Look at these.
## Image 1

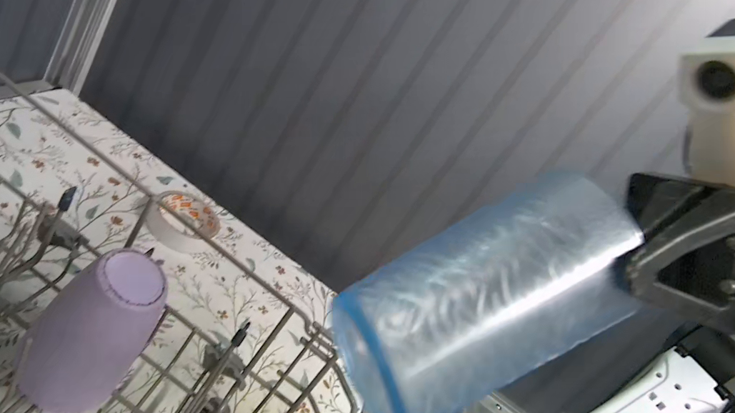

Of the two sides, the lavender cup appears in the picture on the left.
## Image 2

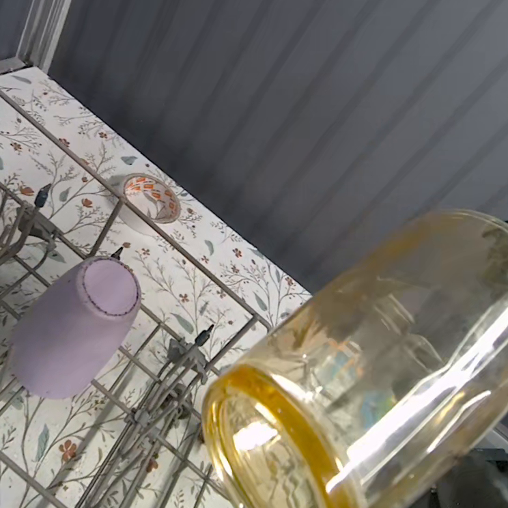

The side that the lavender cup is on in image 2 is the left.
